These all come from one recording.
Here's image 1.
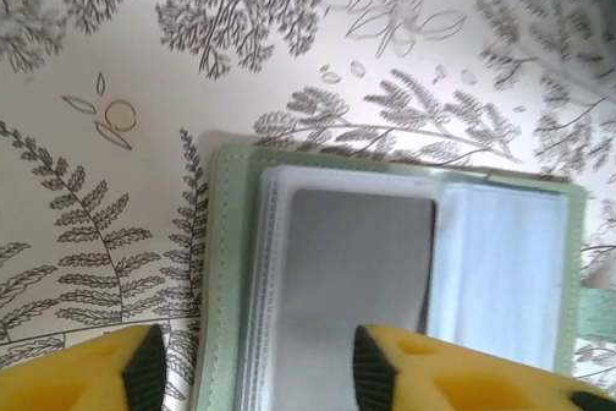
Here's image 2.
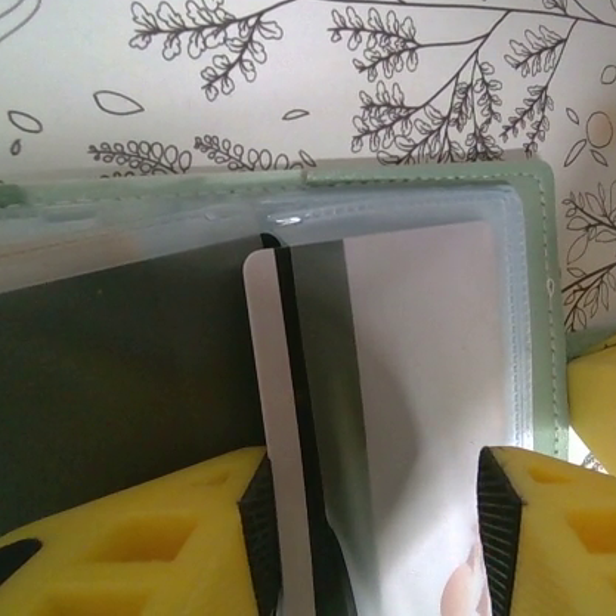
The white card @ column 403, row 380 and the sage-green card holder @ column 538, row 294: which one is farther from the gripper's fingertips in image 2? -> the sage-green card holder
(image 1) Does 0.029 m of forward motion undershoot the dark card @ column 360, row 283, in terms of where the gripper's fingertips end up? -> yes
